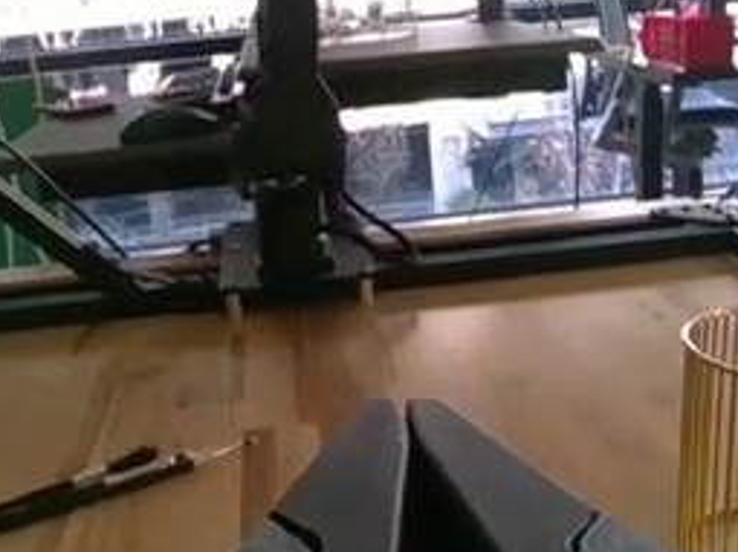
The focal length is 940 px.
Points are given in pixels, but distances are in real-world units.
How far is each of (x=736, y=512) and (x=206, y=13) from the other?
2811 mm

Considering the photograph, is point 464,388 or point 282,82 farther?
point 282,82

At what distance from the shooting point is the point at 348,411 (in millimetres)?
567

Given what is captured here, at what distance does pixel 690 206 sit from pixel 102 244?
52.3cm

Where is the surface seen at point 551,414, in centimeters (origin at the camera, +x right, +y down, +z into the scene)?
(10.4, 8.0, 54.7)

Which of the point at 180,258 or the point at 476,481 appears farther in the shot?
the point at 180,258

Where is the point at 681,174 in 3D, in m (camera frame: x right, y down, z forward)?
(1.053, -0.344, 3.232)

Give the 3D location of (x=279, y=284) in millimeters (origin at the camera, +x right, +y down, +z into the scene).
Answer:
(-72, 7, 741)

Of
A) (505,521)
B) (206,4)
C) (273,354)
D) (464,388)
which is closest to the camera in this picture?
(505,521)

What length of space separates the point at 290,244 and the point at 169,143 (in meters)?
0.445

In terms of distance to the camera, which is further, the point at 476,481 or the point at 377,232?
the point at 377,232

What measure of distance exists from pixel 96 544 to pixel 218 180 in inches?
28.42

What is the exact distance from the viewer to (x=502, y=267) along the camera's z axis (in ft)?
2.567

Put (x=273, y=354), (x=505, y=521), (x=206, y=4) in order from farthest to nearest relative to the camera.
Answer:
1. (x=206, y=4)
2. (x=273, y=354)
3. (x=505, y=521)

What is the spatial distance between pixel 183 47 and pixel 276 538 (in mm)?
3045

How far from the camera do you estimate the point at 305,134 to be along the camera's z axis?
2.329ft

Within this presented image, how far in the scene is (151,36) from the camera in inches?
116.32

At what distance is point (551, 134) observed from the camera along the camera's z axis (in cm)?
341.0

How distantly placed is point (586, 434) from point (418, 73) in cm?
75.1

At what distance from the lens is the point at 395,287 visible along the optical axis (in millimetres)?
770

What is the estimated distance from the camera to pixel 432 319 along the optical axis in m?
0.702

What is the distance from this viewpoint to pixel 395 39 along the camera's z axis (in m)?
1.367

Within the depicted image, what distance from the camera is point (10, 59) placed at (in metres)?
2.959
